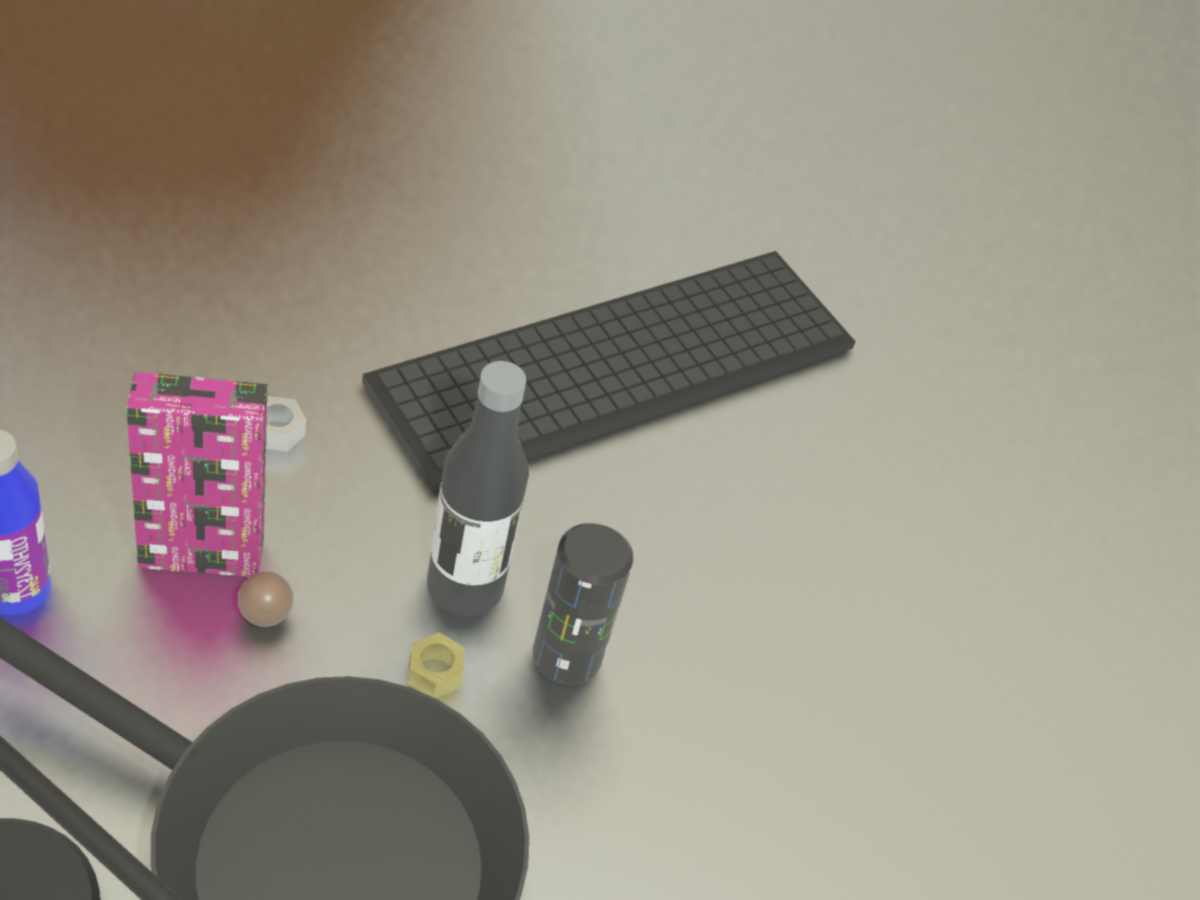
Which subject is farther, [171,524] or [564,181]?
[564,181]

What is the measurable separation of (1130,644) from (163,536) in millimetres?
766

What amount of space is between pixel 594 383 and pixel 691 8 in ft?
2.054

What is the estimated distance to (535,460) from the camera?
4.338 feet

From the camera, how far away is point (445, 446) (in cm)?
129.3

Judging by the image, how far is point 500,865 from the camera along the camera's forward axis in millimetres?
1056

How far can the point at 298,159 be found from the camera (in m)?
1.517

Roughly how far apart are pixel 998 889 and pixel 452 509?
1.543 ft

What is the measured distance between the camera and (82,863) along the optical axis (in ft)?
3.324

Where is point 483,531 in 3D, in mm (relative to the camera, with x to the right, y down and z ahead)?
(-82, 58, 1132)

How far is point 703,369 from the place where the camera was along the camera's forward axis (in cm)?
140.3

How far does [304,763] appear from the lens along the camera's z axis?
1101 mm

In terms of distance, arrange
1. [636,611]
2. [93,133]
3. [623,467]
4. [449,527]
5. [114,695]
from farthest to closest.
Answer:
[93,133] > [623,467] > [636,611] > [449,527] > [114,695]

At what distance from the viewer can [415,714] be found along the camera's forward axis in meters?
1.109

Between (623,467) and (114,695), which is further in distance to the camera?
(623,467)

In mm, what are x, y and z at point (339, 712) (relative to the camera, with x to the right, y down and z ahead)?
(-180, 182, 1109)

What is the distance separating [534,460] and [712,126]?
20.23 inches
